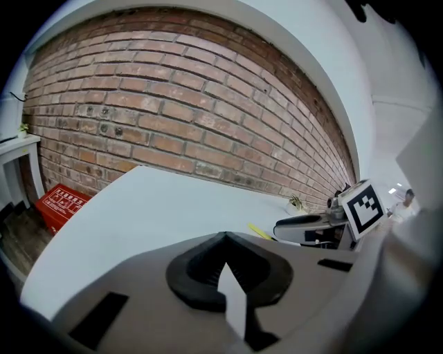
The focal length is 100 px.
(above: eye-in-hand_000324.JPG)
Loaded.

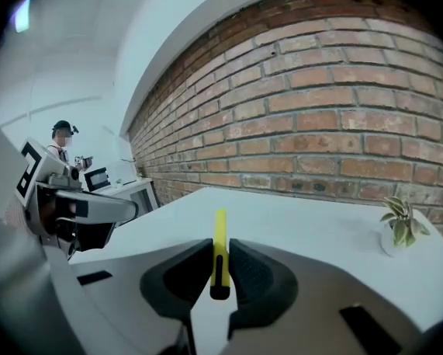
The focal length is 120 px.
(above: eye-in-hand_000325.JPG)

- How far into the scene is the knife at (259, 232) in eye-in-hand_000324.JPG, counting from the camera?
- Roughly 21.7 centimetres.
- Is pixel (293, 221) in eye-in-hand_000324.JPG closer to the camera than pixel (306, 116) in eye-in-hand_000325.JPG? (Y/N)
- Y.
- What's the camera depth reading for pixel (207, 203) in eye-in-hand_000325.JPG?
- Roughly 37.8 centimetres.
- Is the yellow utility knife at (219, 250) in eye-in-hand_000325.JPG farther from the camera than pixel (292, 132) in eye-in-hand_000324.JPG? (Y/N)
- N.
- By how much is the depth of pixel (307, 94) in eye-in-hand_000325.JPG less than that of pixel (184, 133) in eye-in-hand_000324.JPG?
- 10.8 centimetres.
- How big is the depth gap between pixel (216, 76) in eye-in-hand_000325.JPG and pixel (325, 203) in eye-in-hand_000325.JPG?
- Roughly 12.7 centimetres.
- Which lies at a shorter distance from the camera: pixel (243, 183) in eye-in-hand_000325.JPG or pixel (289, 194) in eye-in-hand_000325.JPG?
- Pixel (289, 194) in eye-in-hand_000325.JPG.
